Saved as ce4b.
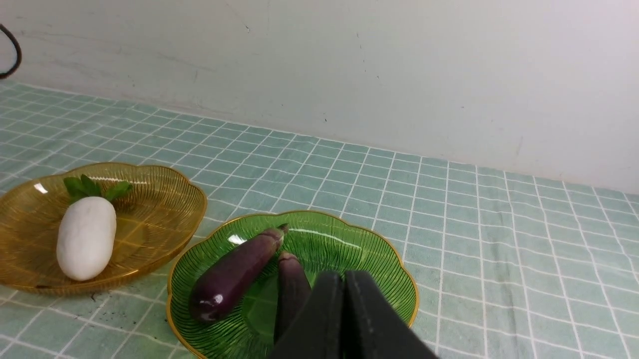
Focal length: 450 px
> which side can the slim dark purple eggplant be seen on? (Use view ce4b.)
left
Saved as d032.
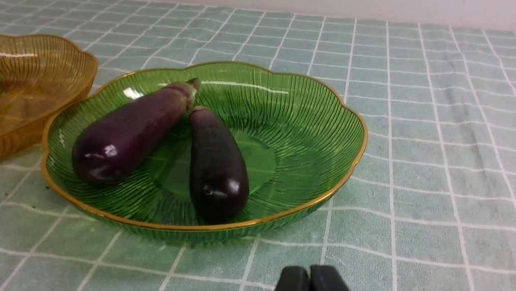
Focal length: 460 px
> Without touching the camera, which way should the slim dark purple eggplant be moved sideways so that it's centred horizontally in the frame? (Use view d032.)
right
